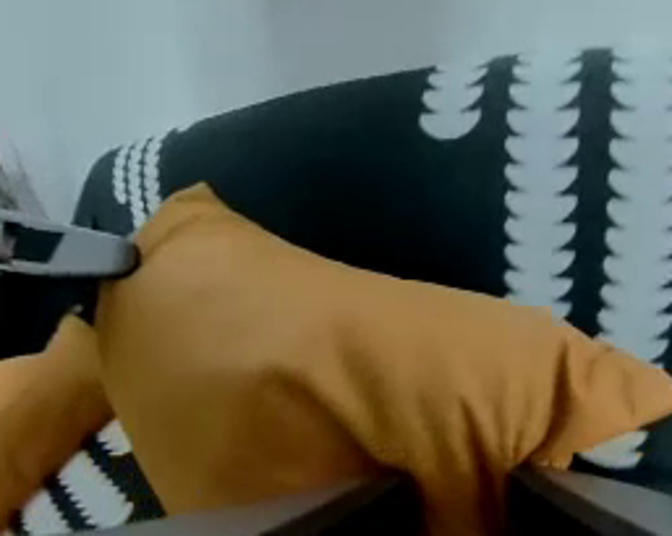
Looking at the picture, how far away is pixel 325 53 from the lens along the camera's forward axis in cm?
37.4

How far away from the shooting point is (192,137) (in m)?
0.481

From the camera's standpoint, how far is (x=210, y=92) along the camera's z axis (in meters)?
0.507

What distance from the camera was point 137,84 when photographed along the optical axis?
2.016 feet

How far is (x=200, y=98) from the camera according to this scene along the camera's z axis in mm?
524

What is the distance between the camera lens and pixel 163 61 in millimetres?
542

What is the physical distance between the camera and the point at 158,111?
604mm

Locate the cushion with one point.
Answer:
[341, 351]

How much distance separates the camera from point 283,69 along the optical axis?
1.357 ft
